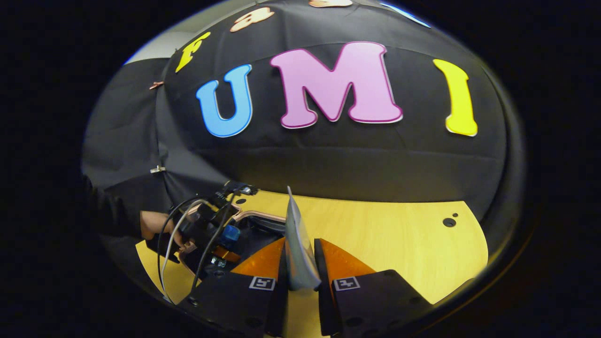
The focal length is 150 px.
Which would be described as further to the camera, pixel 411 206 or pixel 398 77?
pixel 411 206

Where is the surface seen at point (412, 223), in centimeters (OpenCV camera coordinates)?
(35.7, 18.1, 35.3)

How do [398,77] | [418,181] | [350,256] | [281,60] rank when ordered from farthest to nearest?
[418,181] > [281,60] > [398,77] > [350,256]

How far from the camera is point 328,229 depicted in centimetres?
43.0

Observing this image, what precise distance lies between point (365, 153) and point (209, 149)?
2.222 ft

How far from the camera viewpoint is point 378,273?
0.204 ft

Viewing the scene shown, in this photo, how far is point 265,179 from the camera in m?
0.654

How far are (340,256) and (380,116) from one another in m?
0.393

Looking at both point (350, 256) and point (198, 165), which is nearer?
point (350, 256)

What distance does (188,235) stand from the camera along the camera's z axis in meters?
0.189

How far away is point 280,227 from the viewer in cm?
39.5

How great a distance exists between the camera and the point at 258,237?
41.1cm

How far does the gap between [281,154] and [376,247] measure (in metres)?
0.461

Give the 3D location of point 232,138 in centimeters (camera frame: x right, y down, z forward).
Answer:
(-28.4, -16.5, 56.2)

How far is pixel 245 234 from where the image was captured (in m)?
0.427

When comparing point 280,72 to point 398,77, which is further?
point 280,72

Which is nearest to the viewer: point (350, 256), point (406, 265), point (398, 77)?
point (350, 256)

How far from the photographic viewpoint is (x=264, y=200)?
665 mm

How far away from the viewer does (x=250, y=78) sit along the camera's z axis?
39.1 cm

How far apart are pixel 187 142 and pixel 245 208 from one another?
20.31 inches

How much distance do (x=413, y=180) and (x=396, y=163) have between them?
0.345ft

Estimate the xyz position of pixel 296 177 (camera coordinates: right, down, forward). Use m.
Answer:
(-0.018, 0.018, 0.583)

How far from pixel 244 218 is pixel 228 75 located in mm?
593
